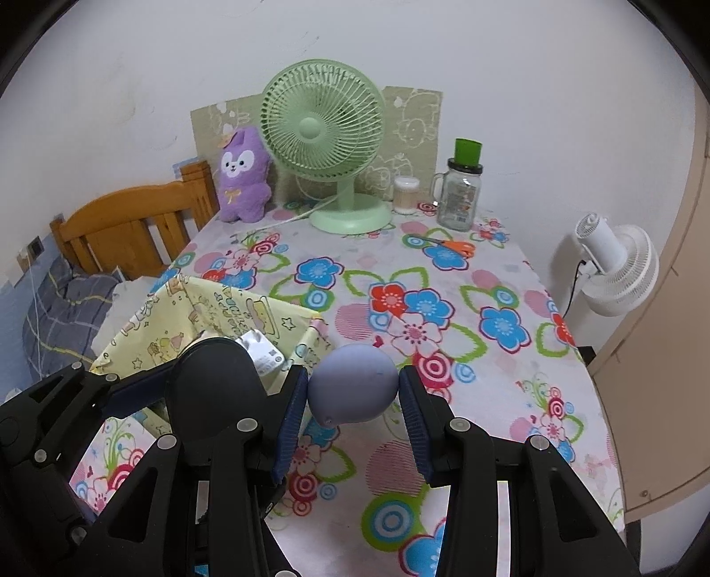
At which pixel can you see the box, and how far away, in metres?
(221, 306), 0.263 metres

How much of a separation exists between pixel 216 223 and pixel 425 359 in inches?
21.95

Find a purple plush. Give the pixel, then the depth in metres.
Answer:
[244,177], 0.506 metres

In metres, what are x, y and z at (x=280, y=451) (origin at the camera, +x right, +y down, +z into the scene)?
(-0.022, 0.045, 0.073)

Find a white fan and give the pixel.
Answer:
(617, 266)

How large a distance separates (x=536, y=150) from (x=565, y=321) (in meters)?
0.766

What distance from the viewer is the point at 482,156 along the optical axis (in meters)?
0.527

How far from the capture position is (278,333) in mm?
252

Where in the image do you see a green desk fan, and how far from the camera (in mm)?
(328, 147), 363 mm

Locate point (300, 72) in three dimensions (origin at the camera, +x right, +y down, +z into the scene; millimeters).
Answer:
(-77, -342, 291)

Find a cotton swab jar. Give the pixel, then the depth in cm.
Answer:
(406, 195), 54.6 cm

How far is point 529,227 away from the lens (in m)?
0.636

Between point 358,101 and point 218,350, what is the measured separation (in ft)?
1.206

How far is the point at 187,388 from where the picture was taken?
0.378 feet

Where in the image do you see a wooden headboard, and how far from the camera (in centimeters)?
(129, 221), 63.1 centimeters

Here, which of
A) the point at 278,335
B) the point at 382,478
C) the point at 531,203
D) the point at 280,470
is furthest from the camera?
the point at 531,203

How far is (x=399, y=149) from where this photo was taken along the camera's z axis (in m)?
0.544

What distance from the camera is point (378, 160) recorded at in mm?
565

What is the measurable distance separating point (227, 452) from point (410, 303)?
1.079 feet

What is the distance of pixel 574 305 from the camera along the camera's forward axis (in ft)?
2.740

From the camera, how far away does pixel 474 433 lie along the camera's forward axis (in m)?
0.071

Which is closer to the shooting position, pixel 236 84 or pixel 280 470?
pixel 280 470

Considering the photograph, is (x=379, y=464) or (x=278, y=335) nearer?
(x=379, y=464)
